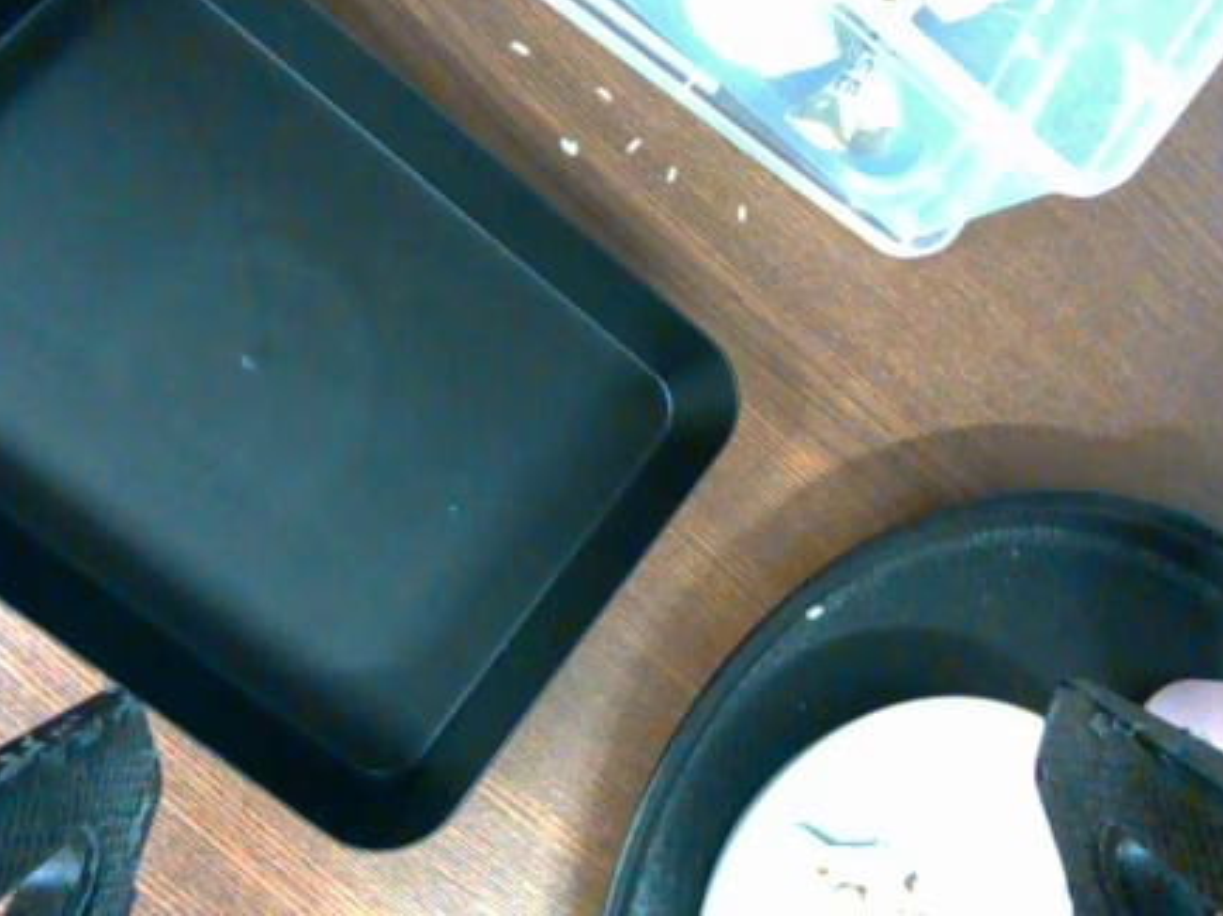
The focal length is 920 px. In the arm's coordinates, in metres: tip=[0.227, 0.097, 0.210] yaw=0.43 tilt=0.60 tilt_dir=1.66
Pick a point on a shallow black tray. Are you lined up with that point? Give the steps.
Shallow black tray: pixel (238, 350)
Going straight down, the gripper lands at: (454, 578)
Offset right in the image ≈ -0.073 m
Offset up in the image ≈ 0.074 m
Image right, in the arm's axes = (cos(yaw), sin(yaw)) = (cos(0.43), sin(0.43)) = (0.909, 0.417)
Image up, in the arm's axes = (-sin(yaw), cos(yaw)) = (-0.417, 0.909)
Move = offset right × image right + offset up × image up = -0.073 × (0.909, 0.417) + 0.074 × (-0.417, 0.909) = (-0.097, 0.037) m
Target = tip + move = (0.227, 0.097) + (-0.097, 0.037) = (0.130, 0.134) m
Distance to move = √((-0.097)² + 0.037²) = 0.104 m
Lined up (within 0.02 m)? 0.104 ≥ 0.02, so no
